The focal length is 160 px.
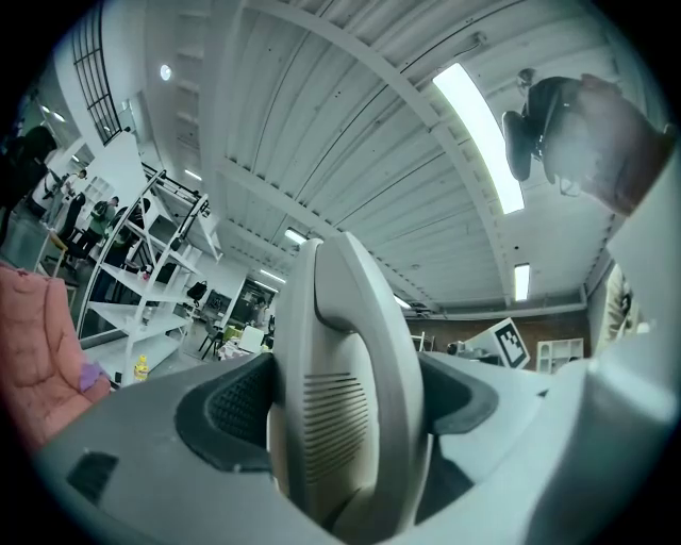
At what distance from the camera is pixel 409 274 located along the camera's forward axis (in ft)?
10.357

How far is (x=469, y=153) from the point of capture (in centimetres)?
98.6

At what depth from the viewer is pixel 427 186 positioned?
1.463 meters

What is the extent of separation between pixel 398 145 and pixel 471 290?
317.9 centimetres

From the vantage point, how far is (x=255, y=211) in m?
2.740

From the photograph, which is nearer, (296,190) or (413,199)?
(413,199)

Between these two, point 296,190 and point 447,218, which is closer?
point 447,218

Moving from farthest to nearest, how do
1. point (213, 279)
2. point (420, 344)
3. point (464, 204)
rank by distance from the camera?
point (213, 279) → point (420, 344) → point (464, 204)

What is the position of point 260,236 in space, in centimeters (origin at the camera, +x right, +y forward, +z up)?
(-198.8, 364.1, 85.6)

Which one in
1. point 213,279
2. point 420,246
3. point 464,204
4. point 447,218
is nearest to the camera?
point 464,204

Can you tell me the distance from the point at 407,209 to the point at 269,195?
1855 mm

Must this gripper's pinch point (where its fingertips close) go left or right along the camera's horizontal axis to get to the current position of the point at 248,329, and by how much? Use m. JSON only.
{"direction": "left", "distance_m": 1.158}

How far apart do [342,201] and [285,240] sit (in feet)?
6.233

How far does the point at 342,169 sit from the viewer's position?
1.604m

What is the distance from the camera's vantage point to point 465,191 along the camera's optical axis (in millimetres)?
1318

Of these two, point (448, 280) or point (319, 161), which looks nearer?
point (319, 161)

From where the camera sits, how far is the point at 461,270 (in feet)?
8.081

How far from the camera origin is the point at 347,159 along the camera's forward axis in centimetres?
146.8

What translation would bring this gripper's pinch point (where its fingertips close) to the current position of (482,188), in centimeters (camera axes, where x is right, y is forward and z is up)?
(139.3, 107.8, 87.9)

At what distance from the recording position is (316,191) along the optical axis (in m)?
1.988

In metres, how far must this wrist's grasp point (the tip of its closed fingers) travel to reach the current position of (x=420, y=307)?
4.472

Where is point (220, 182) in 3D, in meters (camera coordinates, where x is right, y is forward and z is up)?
(-1.944, 2.035, 1.440)

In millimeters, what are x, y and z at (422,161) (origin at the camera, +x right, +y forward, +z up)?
(766, 1245, 1043)

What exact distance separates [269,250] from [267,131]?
292.2 cm

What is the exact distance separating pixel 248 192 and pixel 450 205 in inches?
115.49

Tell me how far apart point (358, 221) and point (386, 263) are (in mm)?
1156

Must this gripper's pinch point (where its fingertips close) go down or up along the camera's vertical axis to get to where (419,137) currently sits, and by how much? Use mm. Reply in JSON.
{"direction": "up", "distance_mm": 1206}
